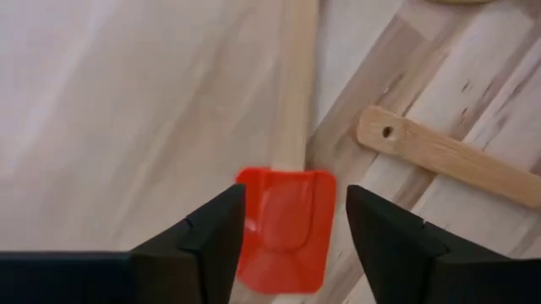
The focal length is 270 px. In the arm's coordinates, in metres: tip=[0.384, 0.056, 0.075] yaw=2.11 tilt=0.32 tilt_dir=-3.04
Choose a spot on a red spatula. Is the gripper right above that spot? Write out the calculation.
Red spatula: pixel (290, 193)
Spot straight below the gripper: (277, 181)
Error right in the picture ≈ 0.007 m
Error up in the picture ≈ -0.008 m
Picture right, in the arm's axes = (cos(yaw), sin(yaw)) = (cos(2.11), sin(2.11)) = (-0.513, 0.858)
Picture up, in the arm's axes = (-sin(yaw), cos(yaw)) = (-0.858, -0.513)
Move = error right × picture right + error up × picture up = 0.007 × (-0.513, 0.858) + (-0.008) × (-0.858, -0.513) = (0.003, 0.010) m
Goal = tip + move = (0.384, 0.056) + (0.003, 0.010) = (0.387, 0.066) m
Distance to move = √(0.003² + 0.010²) = 0.010 m
Lined up (within 0.02 m)? 0.010 < 0.02, so yes
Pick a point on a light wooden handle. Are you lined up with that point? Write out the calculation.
Light wooden handle: pixel (390, 133)
Spot straight below the gripper: (277, 181)
Error right in the picture ≈ 0.070 m
Error up in the picture ≈ 0.028 m
Picture right, in the arm's axes = (cos(yaw), sin(yaw)) = (cos(2.11), sin(2.11)) = (-0.513, 0.858)
Picture up, in the arm's axes = (-sin(yaw), cos(yaw)) = (-0.858, -0.513)
Move = error right × picture right + error up × picture up = 0.070 × (-0.513, 0.858) + 0.028 × (-0.858, -0.513) = (-0.060, 0.046) m
Goal = tip + move = (0.384, 0.056) + (-0.060, 0.046) = (0.324, 0.102) m
Distance to move = √((-0.060)² + 0.046²) = 0.076 m
Lined up (within 0.02 m)? 0.076 ≥ 0.02, so no
